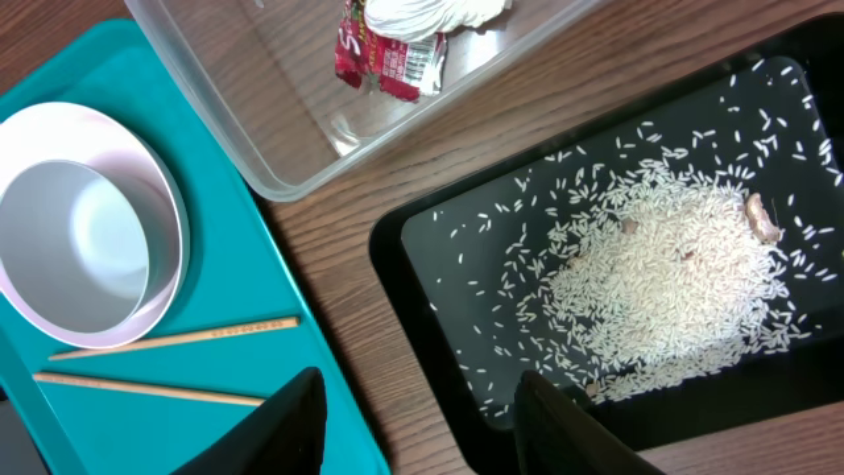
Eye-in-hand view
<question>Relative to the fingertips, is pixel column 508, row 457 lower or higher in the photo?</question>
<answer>In the photo, pixel column 508, row 457 appears lower than the fingertips.</answer>
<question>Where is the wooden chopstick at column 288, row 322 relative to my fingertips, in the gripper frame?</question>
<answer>It's 9.8 centimeters to the left, 12.0 centimeters down and 19.1 centimeters forward in the gripper's frame.</answer>
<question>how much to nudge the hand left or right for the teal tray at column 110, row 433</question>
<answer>Should be 27.5 centimeters to the left.</answer>
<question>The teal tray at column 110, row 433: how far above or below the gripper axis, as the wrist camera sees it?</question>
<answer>I'd say 24.5 centimeters down.</answer>
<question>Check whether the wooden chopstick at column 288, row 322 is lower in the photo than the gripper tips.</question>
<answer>No.</answer>
